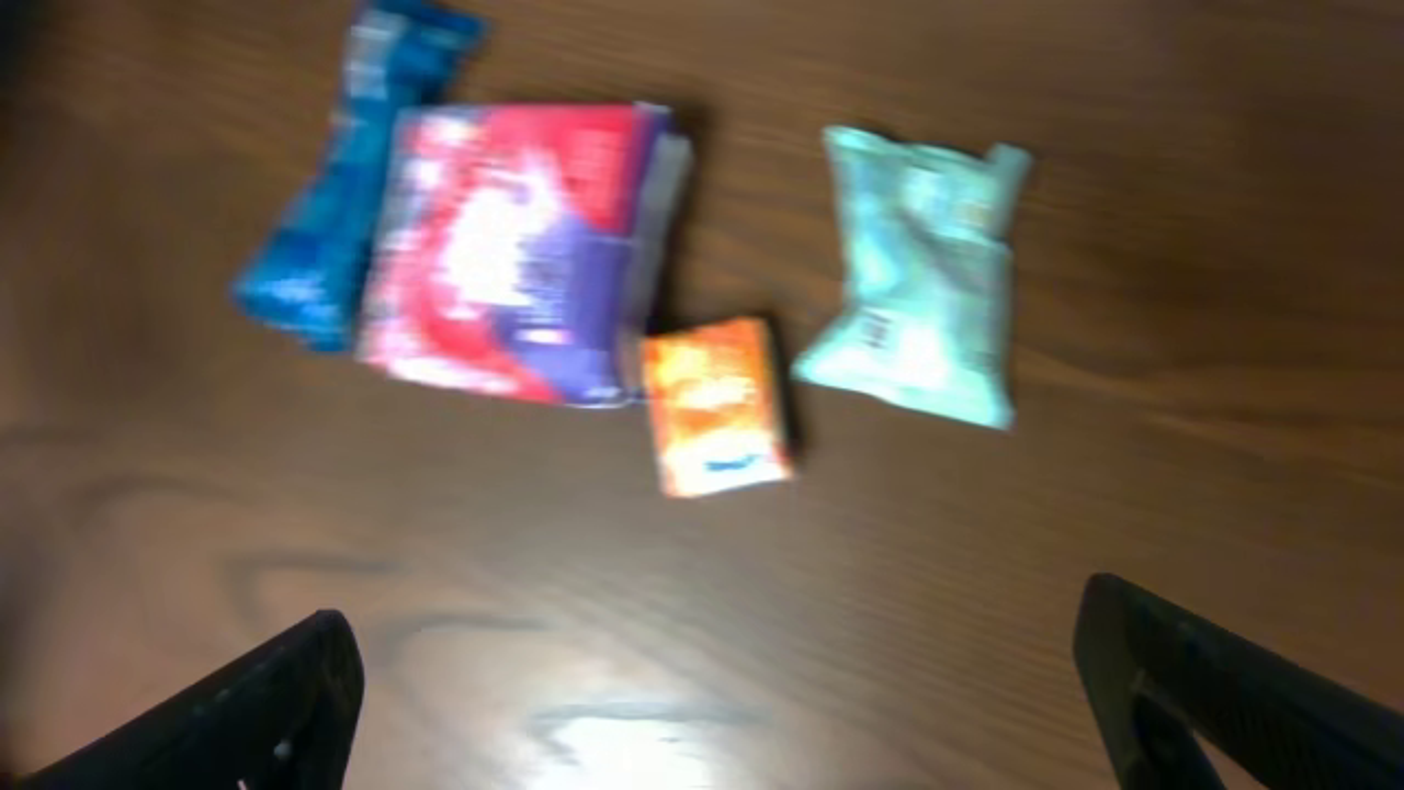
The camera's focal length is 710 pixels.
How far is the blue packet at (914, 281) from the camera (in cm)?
31.8
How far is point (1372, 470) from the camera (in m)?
0.288
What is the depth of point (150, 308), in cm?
41.3
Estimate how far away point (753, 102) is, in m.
0.354
